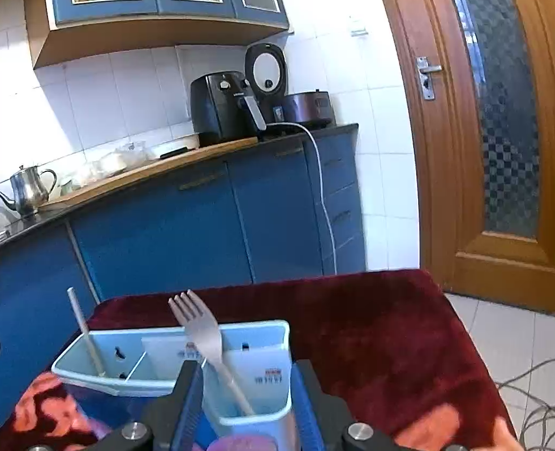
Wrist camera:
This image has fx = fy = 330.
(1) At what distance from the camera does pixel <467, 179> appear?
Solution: 1187 mm
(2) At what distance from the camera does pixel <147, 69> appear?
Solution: 1213 mm
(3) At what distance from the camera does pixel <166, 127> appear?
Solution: 1312 mm
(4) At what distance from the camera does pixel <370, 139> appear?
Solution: 1434 mm
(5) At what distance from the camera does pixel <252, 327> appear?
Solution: 233 mm
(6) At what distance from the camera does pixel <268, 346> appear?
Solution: 234 mm
